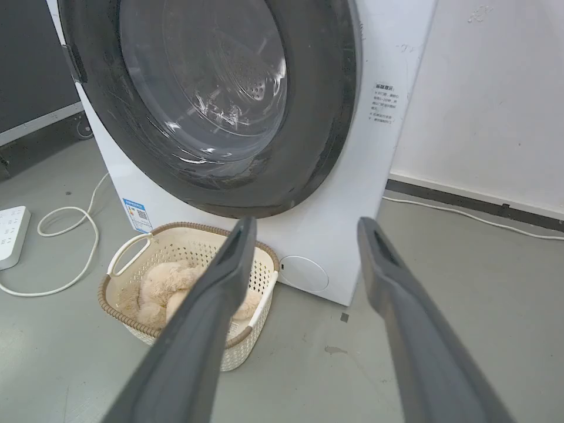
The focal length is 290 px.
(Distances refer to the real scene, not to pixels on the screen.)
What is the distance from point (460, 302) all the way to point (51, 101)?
4.930ft

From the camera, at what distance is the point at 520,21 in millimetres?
617

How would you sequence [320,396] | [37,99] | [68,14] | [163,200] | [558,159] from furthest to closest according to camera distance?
1. [37,99]
2. [558,159]
3. [163,200]
4. [320,396]
5. [68,14]

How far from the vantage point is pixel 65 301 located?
2.225 ft

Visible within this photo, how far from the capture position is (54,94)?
3.611ft

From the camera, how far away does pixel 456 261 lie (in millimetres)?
770

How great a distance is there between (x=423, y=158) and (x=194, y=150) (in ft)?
2.34

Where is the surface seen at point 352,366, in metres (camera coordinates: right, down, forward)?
(0.138, 0.307, 0.567)

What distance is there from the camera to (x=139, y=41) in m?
0.48

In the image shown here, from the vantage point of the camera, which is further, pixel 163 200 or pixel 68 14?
pixel 163 200

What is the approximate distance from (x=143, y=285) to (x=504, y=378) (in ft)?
2.43

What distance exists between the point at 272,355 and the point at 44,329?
48.8cm

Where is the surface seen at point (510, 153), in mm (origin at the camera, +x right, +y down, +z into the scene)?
(660, -168, 788)

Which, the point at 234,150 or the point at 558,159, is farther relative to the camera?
the point at 558,159

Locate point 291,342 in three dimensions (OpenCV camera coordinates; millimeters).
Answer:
(18, 274, 606)

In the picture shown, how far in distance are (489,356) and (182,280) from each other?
642 mm

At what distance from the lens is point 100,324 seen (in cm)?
63.6

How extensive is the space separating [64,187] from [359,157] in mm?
1078

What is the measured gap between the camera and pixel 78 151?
48.71 inches

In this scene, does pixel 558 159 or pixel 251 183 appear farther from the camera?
pixel 558 159

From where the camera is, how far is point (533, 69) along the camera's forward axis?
65.7cm

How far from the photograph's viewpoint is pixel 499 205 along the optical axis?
0.88m

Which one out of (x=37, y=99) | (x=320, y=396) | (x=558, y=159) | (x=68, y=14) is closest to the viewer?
(x=68, y=14)
